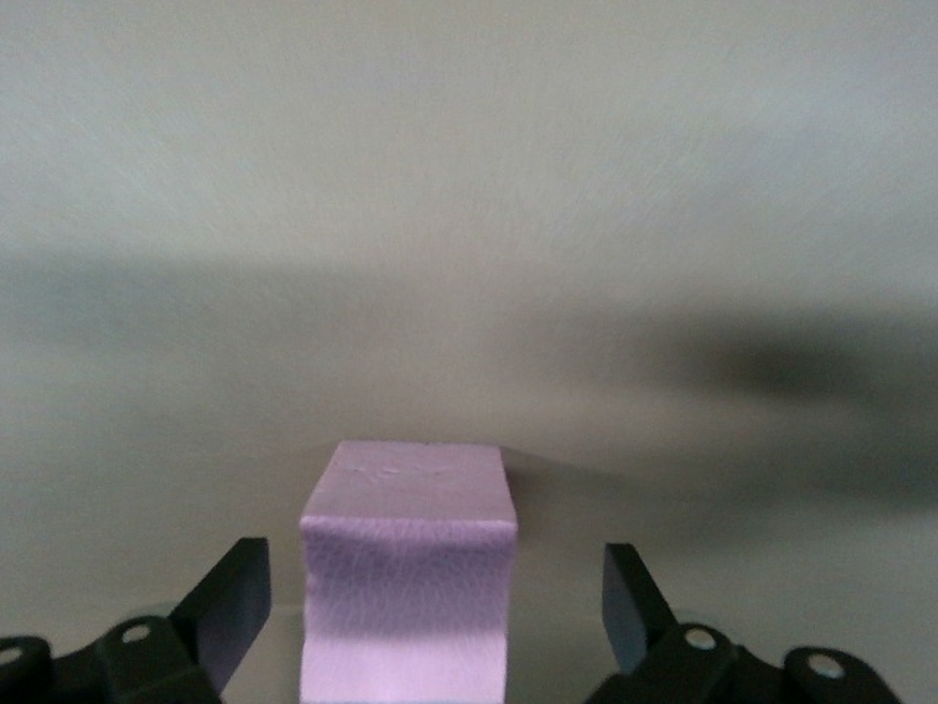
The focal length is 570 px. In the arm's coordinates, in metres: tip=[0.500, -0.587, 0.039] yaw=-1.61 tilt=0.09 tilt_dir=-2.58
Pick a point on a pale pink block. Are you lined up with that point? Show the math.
Pale pink block: at (411, 588)
Going straight down, the gripper lands at: (437, 573)
Error right in the image ~ -0.007 m
Error up in the image ~ 0.002 m
Image right, in the arm's axes = (cos(yaw), sin(yaw)) = (cos(-1.61), sin(-1.61)) = (-0.039, -0.999)
Image up, in the arm's axes = (-sin(yaw), cos(yaw)) = (0.999, -0.039)
Move = error right * image right + error up * image up = -0.007 * (-0.039, -0.999) + 0.002 * (0.999, -0.039) = (0.002, 0.007) m
New position = tip + move = (0.500, -0.587) + (0.002, 0.007) = (0.502, -0.580) m
Distance to move = sqrt(0.002**2 + 0.007**2) = 0.007 m
Lined up (within 0.02 m)? 0.007 < 0.02, so yes
